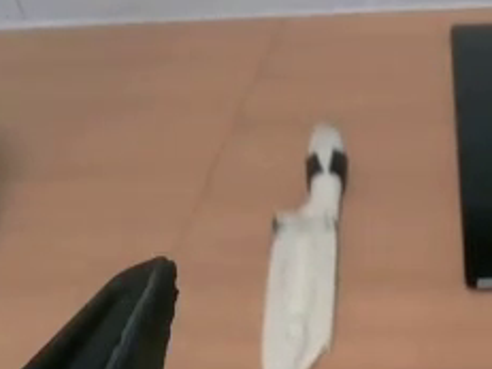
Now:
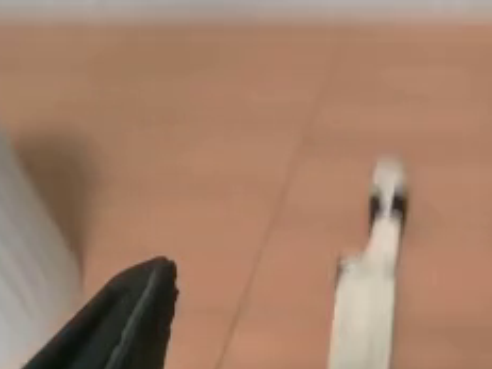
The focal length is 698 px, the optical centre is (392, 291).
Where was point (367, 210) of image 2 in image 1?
[304, 171]
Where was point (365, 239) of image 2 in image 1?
[303, 197]
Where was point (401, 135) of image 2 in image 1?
[339, 109]
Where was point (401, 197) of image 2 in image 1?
[341, 156]
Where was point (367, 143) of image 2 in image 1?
[303, 118]
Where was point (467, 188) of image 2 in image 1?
[410, 150]
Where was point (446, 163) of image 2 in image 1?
[387, 129]
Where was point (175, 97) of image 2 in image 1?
[101, 91]
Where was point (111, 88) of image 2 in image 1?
[32, 87]
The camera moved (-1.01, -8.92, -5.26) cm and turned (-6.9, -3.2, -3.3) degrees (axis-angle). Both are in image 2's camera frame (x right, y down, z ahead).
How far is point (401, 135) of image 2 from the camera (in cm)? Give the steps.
Same point in image 1: (339, 109)
Lens distortion: small
Without the rotation = (339, 109) rotated by (6.9, 3.2, 3.3) degrees = (390, 15)
Parallax in y = 15 − 135 = -120 px
Pixels from centre = 15 − 291 = -276 px
Depth = (focal length × move down − pixels from centre × move ahead) / parallax = (698 × (-8.92) − (-276) × (-5.26)) / (-120) = (-6226.16 − 1451.76) / (-120) = -7677.92 / (-120) = 64.0 cm
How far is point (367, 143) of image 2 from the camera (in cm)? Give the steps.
Same point in image 1: (303, 118)
Lens distortion: small
Without the rotation = (303, 118) rotated by (6.9, 3.2, 3.3) degrees = (353, 23)
Parallax in y = 23 − 143 = -120 px
Pixels from centre = 23 − 291 = -268 px
Depth = (focal length × move down − pixels from centre × move ahead) / parallax = (698 × (-8.92) − (-268) × (-5.26)) / (-120) = (-6226.16 − 1409.68) / (-120) = -7635.84 / (-120) = 63.6 cm
